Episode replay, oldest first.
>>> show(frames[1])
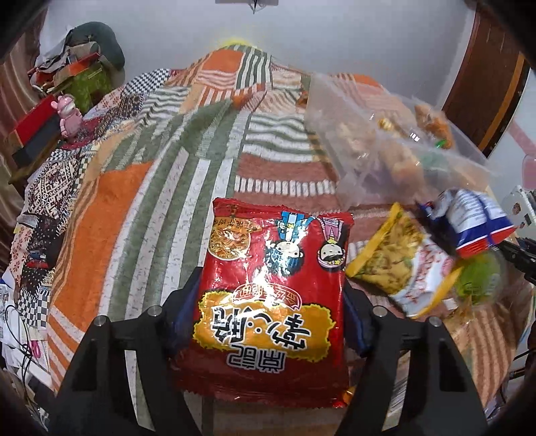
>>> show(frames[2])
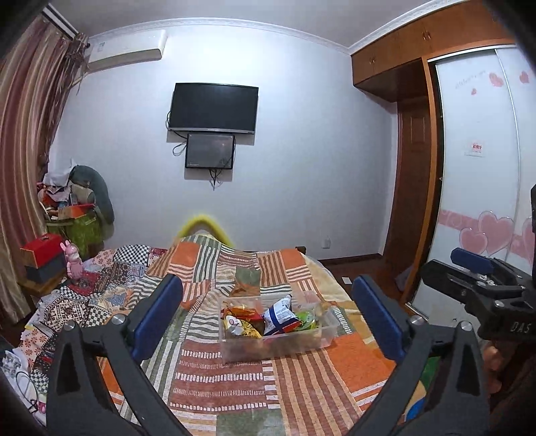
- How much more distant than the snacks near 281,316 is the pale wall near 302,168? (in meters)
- The pale wall near 302,168 is more remote from the camera than the snacks near 281,316 by 1.509 m.
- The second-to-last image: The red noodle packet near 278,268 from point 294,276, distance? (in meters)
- Between the red noodle packet near 278,268 and point 294,276, the distance is 0.008 m.
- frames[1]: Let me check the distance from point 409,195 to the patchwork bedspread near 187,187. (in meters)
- Point 409,195 and the patchwork bedspread near 187,187 are 0.210 m apart.
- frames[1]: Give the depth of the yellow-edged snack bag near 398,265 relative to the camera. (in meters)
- The estimated depth of the yellow-edged snack bag near 398,265 from the camera is 0.114 m.
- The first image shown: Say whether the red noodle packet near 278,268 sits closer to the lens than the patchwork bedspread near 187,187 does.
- yes
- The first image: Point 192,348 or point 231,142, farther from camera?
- From the camera's viewpoint, the farther of point 192,348 and point 231,142 is point 231,142.
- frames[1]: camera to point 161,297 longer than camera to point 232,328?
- yes
